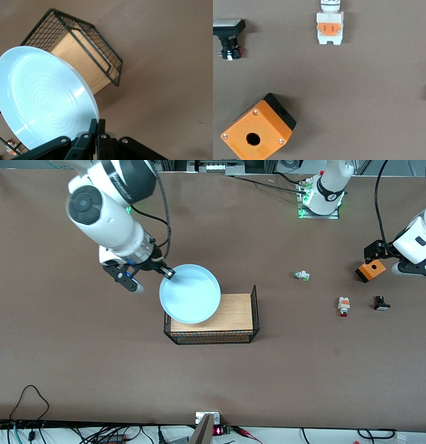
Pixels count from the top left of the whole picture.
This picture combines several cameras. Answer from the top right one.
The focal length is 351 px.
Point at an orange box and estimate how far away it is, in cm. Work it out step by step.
Pixel: (259, 129)
Edge pixels: (245, 113), (276, 151)
Apparent size = √((276 − 245)² + (151 − 113)²) = 49 px
Real size ≈ 7.4 cm
Distance from the camera = focal length × real size / apparent size = 351 × 7.4 / 49 = 53.0 cm
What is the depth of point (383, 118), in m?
0.574
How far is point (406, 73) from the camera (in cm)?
55.5
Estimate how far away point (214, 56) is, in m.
0.565
